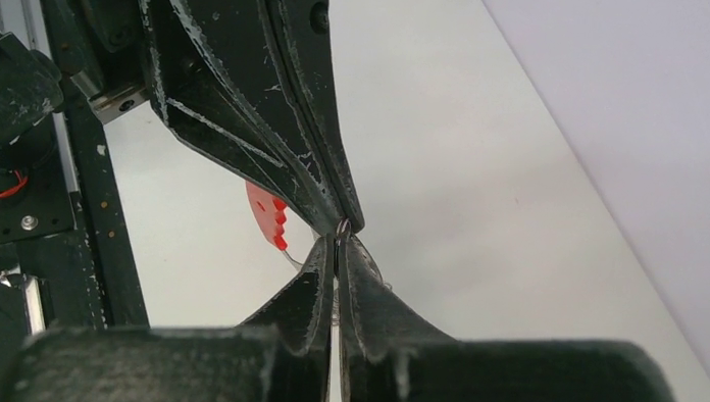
Operator: What's the camera depth reading for the spot at (x=183, y=15)?
Robot: Around 9.6 centimetres
Operator: how far past the spot at (x=192, y=165) is the spot at (x=657, y=176), depth-wise
Robot: Around 16.1 centimetres
Operator: Say which is more distant from the camera: the spot at (x=472, y=1) or the spot at (x=296, y=187).
Robot: The spot at (x=472, y=1)
Operator: Give me the depth of the spot at (x=176, y=320).
Robot: Around 43.5 centimetres
Operator: How far apart are the spot at (x=472, y=1) and the spot at (x=183, y=15) in real space, point to point?
Robot: Around 87.2 centimetres
Operator: For this image, determine the depth of the spot at (x=1, y=224).
Robot: Around 40.2 centimetres
